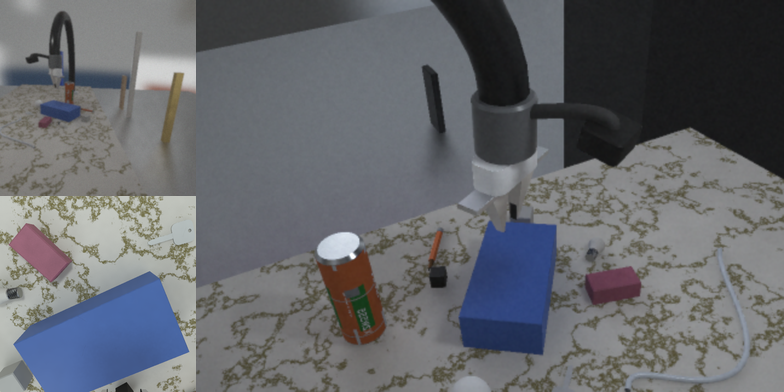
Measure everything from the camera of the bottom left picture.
the cube at (13, 379) → the bulb at (3, 295) length ... 11 cm
the cube at (13, 379) depth (from camera) ... 26 cm
measured distance the box at (103, 339) to the spot at pixel (144, 265) ... 10 cm
the key at (178, 233) observed depth ... 23 cm
closer one (the spot at pixel (108, 319), the bulb at (3, 295)) ... The spot at pixel (108, 319)
camera-to-box at (103, 339) distance ... 22 cm
more distant: the spot at pixel (144, 265) or the spot at pixel (110, 305) ... The spot at pixel (144, 265)
